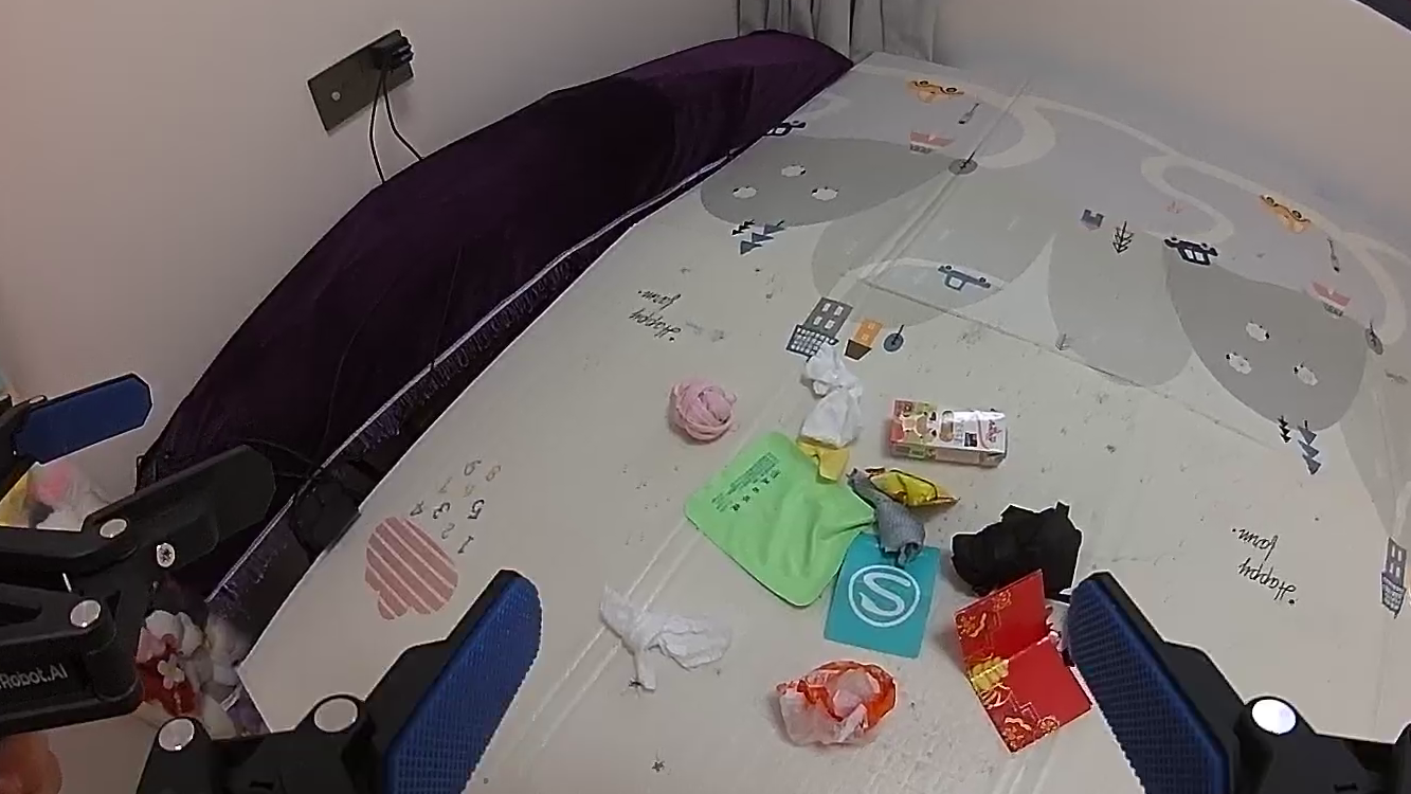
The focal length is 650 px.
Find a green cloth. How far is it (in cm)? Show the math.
Pixel: (784, 522)
Edge pixels: (740, 564), (818, 471)
Size in pixels = sqrt((818 - 740)^2 + (564 - 471)^2) = 121 px
True size: about 12.6 cm
Depth = focal length * true size / size in pixels = 650 * 12.6 / 121 = 67.7 cm
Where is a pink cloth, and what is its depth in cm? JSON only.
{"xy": [702, 408], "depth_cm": 68.4}
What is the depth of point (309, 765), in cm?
5.4
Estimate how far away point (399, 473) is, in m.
0.697
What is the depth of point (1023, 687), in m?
0.524
